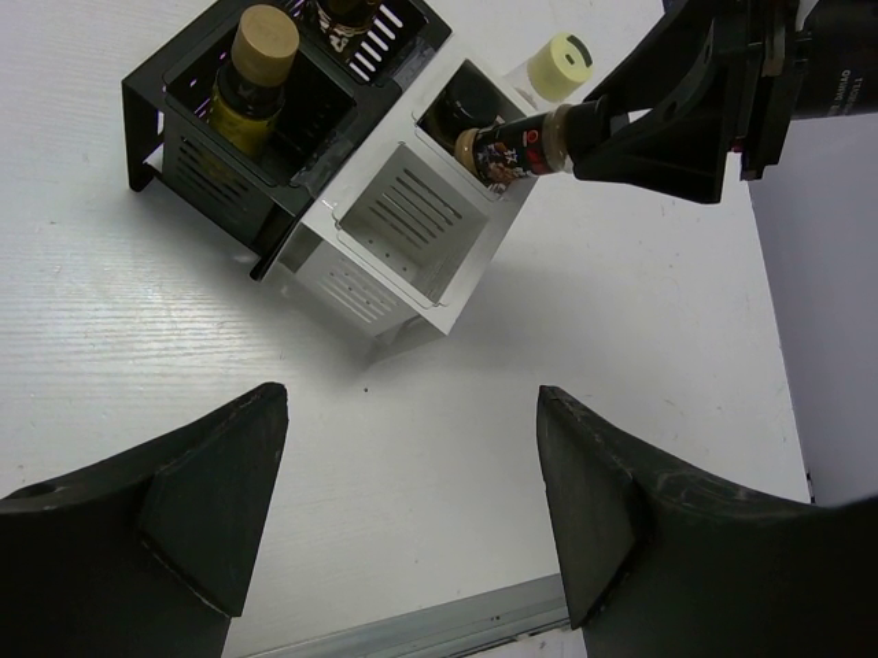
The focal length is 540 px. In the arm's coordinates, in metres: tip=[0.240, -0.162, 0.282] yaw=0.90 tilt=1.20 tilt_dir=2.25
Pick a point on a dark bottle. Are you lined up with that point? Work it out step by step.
Dark bottle: at (248, 99)
Where the gripper would land if lowered vertically: (235, 442)
Error right in the picture ≈ -0.033 m, after correcting for the viewing angle (in raw pixels, the point is right of the landing spot)
Error up in the picture ≈ 0.172 m
Picture right, in the arm's axes = (cos(yaw), sin(yaw)) = (cos(0.90), sin(0.90)) = (0.622, 0.783)
Picture up, in the arm's axes = (-sin(yaw), cos(yaw)) = (-0.783, 0.622)
Move = error right * picture right + error up * picture up = -0.033 * (0.622, 0.783) + 0.172 * (-0.783, 0.622) = (-0.155, 0.081) m
Target = tip + move = (0.240, -0.162) + (-0.155, 0.081) = (0.085, -0.081) m
Length of the move = sqrt((-0.155)^2 + 0.081^2) = 0.175 m
Lined up (within 0.02 m)? 0.175 >= 0.02, so no
